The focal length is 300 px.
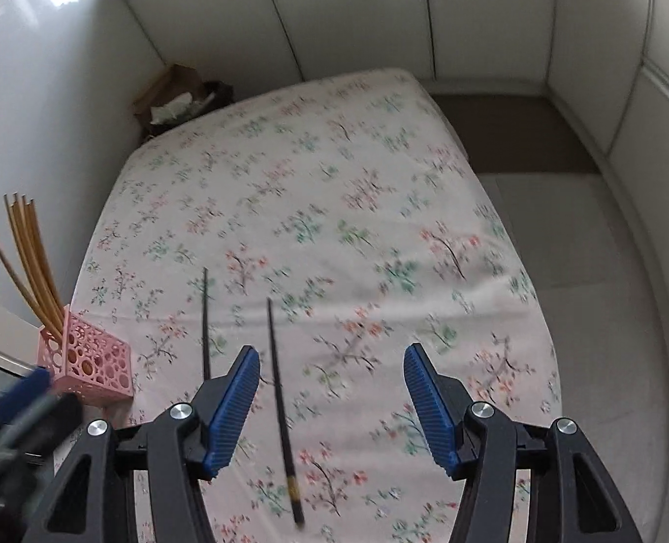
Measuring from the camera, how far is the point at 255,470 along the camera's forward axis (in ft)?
0.660

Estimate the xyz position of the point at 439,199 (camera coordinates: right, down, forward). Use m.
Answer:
(0.102, -0.070, 0.278)

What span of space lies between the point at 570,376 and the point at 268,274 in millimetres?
556

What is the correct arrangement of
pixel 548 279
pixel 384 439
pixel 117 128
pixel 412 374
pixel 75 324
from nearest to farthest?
pixel 412 374
pixel 384 439
pixel 75 324
pixel 548 279
pixel 117 128

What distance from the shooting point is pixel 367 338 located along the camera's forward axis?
23.5 centimetres

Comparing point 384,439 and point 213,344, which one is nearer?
point 384,439

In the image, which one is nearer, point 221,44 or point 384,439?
point 384,439

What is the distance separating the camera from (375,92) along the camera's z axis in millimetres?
381

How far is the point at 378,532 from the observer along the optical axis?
157mm

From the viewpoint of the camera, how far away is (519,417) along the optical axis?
0.171 m

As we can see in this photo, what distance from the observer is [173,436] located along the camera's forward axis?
0.199ft

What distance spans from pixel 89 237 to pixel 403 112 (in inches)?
25.61

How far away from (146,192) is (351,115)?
0.342 m

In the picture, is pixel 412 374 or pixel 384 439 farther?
pixel 384 439

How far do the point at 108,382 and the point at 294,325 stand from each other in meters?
0.208

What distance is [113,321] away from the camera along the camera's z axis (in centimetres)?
31.3

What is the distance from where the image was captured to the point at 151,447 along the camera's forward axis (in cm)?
5.5

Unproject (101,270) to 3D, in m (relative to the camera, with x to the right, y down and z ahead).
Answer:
(-0.350, -0.004, 0.359)

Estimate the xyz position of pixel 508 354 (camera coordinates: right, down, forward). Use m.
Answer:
(0.132, 0.062, 0.197)

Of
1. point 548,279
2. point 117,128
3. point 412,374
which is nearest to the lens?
point 412,374

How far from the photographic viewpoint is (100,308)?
32.8 cm

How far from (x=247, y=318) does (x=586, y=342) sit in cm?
60.4
